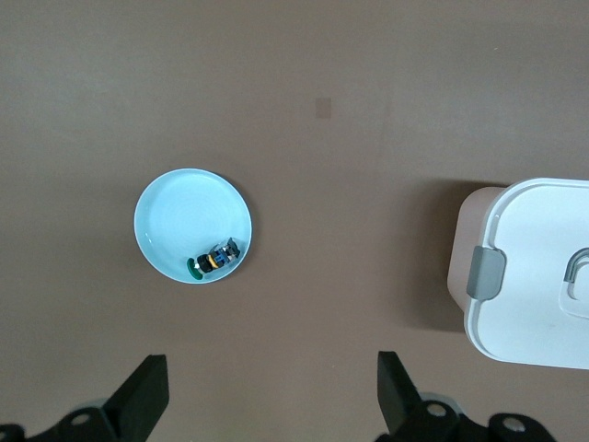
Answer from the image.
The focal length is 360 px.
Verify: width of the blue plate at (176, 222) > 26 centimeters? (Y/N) N
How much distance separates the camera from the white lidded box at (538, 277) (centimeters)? 41.7 centimeters
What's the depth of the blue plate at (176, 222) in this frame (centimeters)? 57.4 centimeters
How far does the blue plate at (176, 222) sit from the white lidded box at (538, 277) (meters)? 0.509 meters
